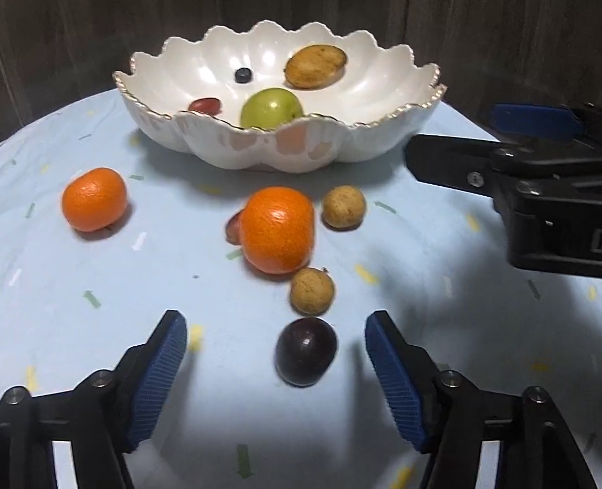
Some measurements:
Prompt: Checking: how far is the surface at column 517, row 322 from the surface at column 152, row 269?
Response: The distance from the surface at column 517, row 322 to the surface at column 152, row 269 is 21.4 cm.

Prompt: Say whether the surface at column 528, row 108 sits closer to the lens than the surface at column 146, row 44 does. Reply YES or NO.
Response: YES

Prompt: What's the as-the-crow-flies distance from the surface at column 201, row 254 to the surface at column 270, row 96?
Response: The distance from the surface at column 201, row 254 to the surface at column 270, row 96 is 12.0 cm.

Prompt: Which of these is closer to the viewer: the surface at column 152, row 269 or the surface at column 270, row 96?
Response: For the surface at column 152, row 269 versus the surface at column 270, row 96, closer to the camera is the surface at column 152, row 269.

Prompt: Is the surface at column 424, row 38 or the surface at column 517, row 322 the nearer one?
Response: Out of the surface at column 424, row 38 and the surface at column 517, row 322, closest to the camera is the surface at column 517, row 322.

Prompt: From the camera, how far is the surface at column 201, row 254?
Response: The camera depth at the surface at column 201, row 254 is 18.0 cm.

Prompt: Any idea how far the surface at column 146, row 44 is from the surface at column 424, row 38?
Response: A straight line from the surface at column 146, row 44 to the surface at column 424, row 38 would be 46.2 cm long.

